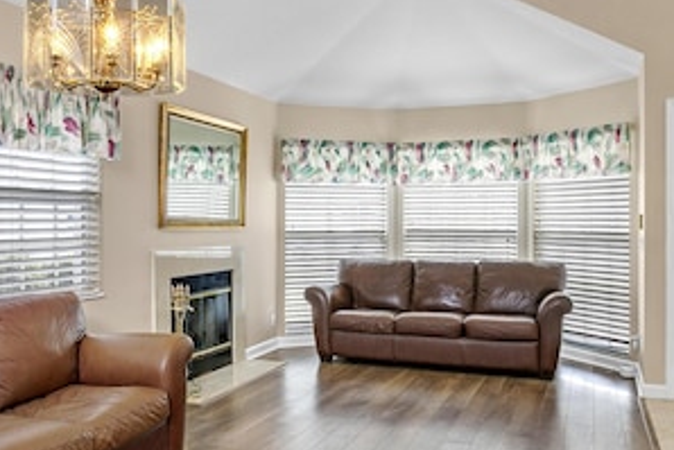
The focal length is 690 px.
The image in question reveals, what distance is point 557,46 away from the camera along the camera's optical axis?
19.8 ft

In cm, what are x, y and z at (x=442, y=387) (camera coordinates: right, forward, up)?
(78, 537, -124)

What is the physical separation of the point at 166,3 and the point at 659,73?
3.85 metres

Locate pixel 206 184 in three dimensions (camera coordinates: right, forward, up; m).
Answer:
(-1.08, 5.62, 0.33)

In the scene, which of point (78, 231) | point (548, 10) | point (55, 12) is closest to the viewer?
point (55, 12)

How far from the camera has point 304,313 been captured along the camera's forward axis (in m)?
7.05

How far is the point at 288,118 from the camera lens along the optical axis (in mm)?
6946

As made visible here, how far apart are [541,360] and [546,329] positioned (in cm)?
26

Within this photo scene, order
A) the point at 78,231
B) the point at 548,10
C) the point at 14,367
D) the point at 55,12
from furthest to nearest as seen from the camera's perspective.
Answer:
the point at 548,10, the point at 78,231, the point at 14,367, the point at 55,12

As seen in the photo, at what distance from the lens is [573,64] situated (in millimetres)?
6156

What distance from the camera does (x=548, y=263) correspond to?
6298mm

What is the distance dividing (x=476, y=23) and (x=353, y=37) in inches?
42.4

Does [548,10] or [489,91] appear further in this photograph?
[489,91]

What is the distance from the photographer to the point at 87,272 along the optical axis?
4329 mm

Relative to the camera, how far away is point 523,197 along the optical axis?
6.92 meters

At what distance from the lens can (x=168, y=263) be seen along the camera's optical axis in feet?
16.5

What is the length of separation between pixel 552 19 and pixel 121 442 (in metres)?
4.24

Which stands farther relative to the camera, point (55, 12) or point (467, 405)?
point (467, 405)

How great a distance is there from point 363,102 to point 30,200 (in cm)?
400

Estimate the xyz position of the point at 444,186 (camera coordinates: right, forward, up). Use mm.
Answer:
(1072, 7188, 392)

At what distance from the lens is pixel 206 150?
5580 millimetres

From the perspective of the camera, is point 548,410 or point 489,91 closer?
point 548,410

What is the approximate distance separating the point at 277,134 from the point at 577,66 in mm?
2806
